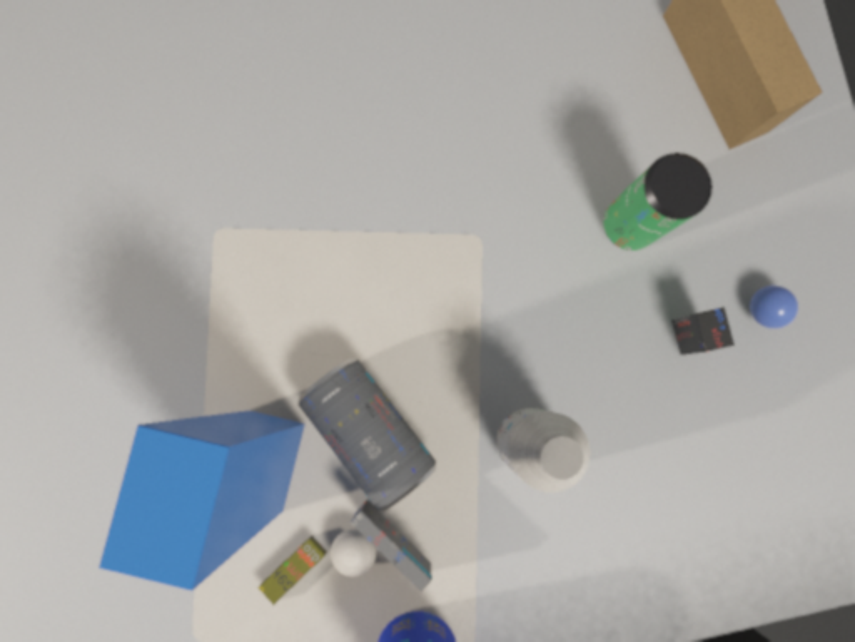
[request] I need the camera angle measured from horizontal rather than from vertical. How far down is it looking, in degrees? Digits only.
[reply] 85
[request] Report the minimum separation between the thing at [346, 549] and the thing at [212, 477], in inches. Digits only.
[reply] 2
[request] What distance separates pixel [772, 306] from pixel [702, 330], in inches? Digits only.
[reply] 3
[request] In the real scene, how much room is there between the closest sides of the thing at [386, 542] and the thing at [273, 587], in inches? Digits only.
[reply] 2
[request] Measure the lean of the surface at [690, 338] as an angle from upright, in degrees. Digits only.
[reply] 0
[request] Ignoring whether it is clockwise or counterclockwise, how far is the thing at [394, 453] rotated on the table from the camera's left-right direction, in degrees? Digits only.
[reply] 52
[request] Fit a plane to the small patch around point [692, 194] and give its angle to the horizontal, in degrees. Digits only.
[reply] 0
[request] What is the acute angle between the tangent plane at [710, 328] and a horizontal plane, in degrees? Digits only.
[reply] 1
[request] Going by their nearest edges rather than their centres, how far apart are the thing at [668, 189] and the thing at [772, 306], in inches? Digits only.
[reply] 4
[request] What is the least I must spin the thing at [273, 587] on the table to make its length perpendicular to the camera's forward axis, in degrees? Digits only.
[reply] 43
